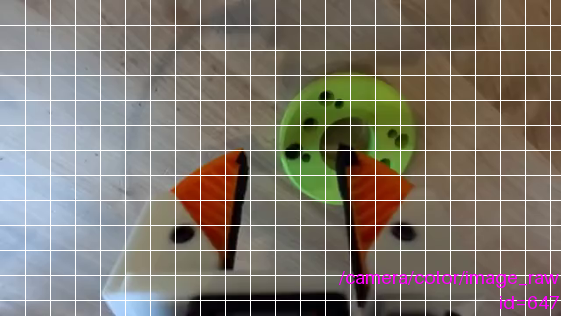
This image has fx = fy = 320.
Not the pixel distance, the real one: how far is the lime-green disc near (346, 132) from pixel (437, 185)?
Just about 8.6 centimeters.

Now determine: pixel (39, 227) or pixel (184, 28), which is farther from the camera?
It's pixel (39, 227).

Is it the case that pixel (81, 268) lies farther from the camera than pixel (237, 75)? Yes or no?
Yes.

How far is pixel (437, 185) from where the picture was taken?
About 24.3 centimeters.

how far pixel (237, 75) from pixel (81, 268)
Straight line: 19.3 centimeters.

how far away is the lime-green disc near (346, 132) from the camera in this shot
Roughly 22.0 centimeters.

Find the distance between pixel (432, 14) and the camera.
I'd say 20.5 centimeters.

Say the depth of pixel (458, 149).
About 23.5 centimeters from the camera.

